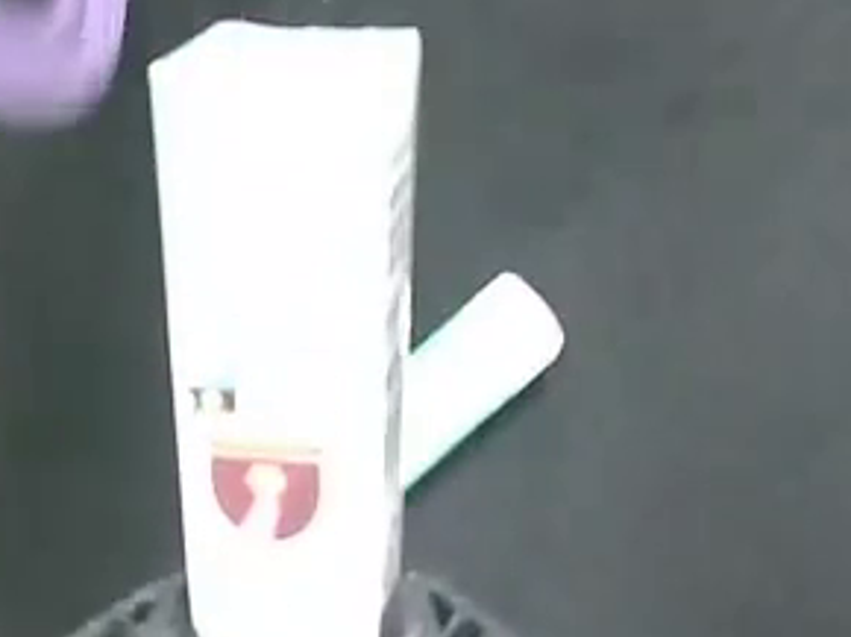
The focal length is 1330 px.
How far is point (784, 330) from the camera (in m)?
0.298
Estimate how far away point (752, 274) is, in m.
0.298
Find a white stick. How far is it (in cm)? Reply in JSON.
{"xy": [473, 371], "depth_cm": 28.3}
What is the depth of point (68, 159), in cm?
28.0
